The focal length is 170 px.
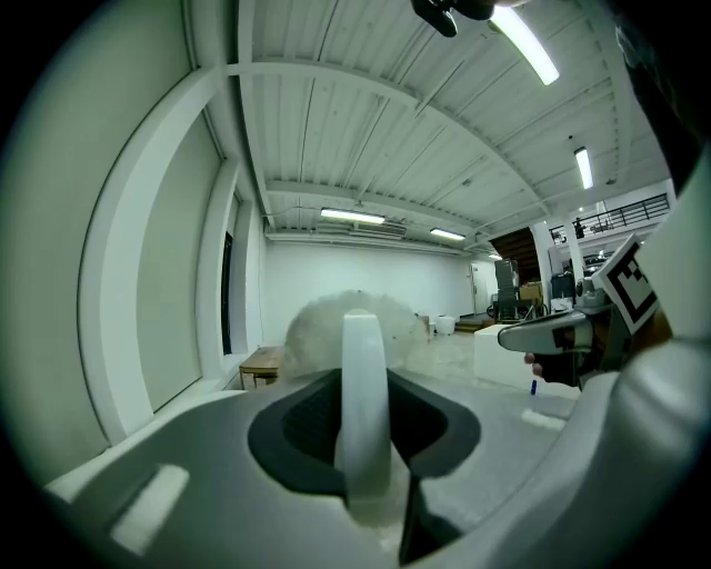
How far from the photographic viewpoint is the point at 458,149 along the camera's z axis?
1553 mm

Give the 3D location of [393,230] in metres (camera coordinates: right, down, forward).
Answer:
(0.803, -1.218, 3.446)

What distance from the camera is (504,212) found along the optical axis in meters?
2.78

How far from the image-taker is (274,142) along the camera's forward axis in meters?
1.44

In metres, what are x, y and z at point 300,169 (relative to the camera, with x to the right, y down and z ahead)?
(-0.749, -1.587, 1.925)

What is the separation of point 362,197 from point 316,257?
5.572ft

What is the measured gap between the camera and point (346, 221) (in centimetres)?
340.0

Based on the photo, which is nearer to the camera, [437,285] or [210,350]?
[210,350]

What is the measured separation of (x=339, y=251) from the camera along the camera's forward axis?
12.376 feet

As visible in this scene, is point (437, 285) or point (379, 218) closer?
point (379, 218)

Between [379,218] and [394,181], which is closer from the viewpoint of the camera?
[394,181]

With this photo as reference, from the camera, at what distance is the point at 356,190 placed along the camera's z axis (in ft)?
7.93

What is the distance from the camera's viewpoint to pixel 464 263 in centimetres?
517.7

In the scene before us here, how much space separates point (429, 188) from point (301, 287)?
3.01 meters

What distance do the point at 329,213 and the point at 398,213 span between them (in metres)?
1.44

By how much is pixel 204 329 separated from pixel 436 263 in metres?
5.20

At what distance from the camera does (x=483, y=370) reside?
158.8 centimetres

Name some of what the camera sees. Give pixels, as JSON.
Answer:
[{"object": "handle", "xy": [366, 401]}]
